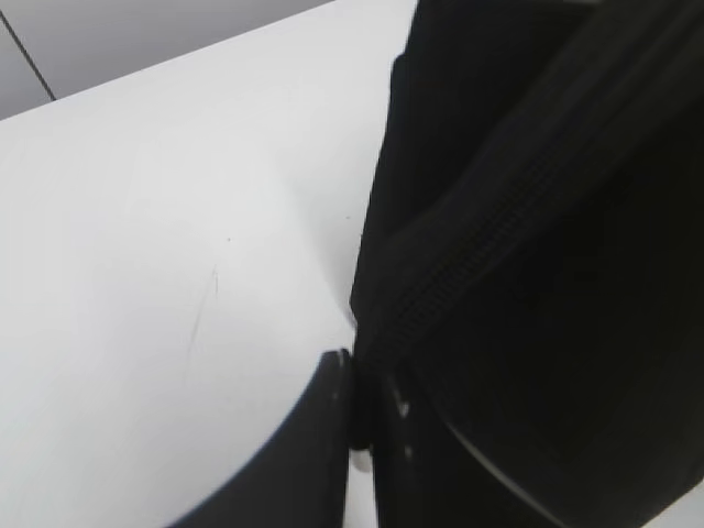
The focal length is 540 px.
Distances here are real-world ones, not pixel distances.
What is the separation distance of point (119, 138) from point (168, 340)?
142mm

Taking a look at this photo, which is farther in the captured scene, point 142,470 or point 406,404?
point 142,470

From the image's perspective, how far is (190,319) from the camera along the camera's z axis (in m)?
0.246

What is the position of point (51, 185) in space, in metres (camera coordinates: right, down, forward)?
(-0.167, -0.035, 0.300)

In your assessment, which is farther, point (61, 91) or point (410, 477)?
point (61, 91)

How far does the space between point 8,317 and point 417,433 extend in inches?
9.42

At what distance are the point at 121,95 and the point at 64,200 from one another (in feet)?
0.282

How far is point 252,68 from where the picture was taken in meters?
0.352

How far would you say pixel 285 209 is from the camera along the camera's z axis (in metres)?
0.284

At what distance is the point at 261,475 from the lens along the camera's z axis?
7.3cm

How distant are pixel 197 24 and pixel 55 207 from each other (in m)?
0.218

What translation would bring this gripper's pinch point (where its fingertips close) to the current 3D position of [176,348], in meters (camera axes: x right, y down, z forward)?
(-0.081, 0.011, 0.118)

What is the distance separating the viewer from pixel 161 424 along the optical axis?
0.219 metres

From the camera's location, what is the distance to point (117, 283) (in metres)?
0.259

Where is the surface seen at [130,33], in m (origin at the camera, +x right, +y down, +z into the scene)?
(-0.173, -0.165, 0.418)

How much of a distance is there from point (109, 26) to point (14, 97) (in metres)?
0.086

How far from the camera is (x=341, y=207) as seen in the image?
0.936ft

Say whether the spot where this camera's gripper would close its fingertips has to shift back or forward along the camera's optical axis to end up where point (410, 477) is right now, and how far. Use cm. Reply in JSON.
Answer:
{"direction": "back", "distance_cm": 4.8}

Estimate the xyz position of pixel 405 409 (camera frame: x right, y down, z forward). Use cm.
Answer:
(0.8, 2.7, 9.0)

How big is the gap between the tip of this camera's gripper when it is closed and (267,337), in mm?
127

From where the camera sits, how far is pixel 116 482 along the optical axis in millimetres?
207

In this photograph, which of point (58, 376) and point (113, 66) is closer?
point (58, 376)

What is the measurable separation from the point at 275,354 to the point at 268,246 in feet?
0.195

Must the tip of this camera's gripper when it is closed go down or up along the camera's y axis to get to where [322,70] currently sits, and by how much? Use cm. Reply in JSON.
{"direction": "up", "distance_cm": 14.9}

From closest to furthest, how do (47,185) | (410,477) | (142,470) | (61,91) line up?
(410,477) → (142,470) → (47,185) → (61,91)

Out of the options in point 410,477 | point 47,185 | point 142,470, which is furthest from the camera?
point 47,185

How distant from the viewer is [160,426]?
0.219 meters
